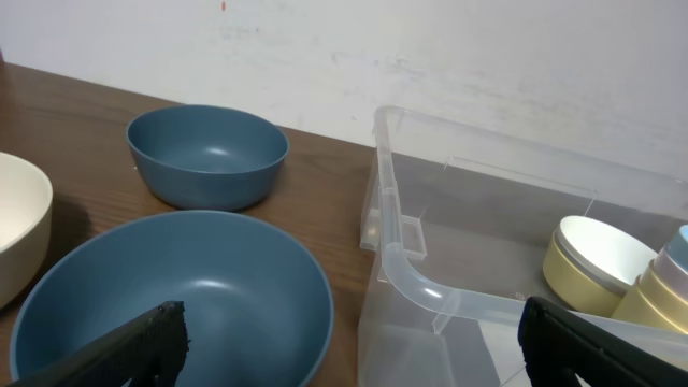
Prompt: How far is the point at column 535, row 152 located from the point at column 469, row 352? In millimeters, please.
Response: 290 millimeters

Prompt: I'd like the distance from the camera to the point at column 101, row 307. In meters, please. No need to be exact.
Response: 0.23 meters

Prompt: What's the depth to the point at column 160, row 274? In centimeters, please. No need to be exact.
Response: 27 centimeters

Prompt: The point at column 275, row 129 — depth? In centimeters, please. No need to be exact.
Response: 43 centimeters

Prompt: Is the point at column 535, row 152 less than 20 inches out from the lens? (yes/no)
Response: yes

